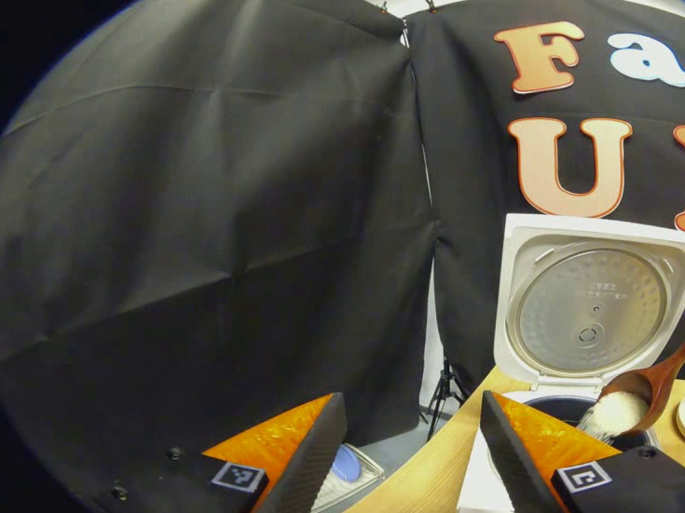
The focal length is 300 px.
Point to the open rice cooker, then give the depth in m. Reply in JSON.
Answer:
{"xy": [594, 307], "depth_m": 0.236}

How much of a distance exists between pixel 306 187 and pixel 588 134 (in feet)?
2.215

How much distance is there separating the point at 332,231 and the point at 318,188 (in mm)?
111

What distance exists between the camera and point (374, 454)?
3.582 ft

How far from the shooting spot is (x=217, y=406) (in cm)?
49.9

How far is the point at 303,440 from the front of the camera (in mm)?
92

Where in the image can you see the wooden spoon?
[659, 377]

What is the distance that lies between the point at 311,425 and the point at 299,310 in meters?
0.526

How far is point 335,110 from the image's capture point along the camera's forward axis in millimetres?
620

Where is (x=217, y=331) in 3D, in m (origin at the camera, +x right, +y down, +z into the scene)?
(-0.232, 0.145, 0.493)

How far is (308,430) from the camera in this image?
0.100 metres

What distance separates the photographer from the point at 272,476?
68mm

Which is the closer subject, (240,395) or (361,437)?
(240,395)

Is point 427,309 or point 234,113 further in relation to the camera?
point 427,309

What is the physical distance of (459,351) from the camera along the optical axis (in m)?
0.973

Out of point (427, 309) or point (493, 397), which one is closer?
point (493, 397)

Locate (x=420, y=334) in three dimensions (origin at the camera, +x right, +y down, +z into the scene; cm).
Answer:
(27.8, 32.3, 101.9)

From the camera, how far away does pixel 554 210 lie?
1.955 feet

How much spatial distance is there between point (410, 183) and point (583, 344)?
2.236 ft
